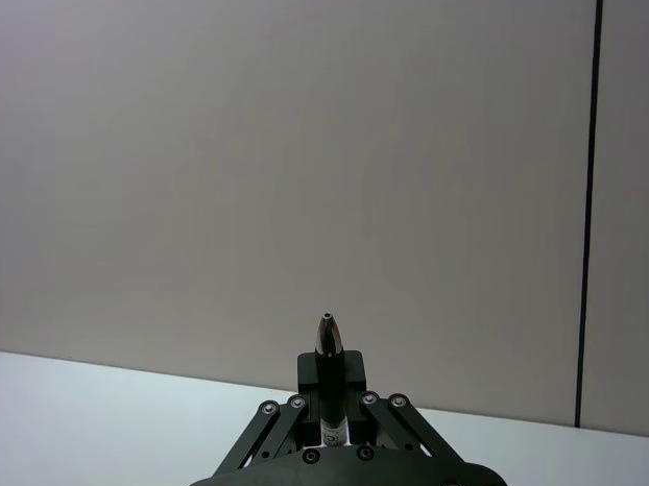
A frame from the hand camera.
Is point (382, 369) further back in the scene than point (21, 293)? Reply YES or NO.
NO
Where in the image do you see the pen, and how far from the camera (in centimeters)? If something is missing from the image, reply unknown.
(329, 383), 15 centimetres
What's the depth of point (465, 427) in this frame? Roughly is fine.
48 centimetres
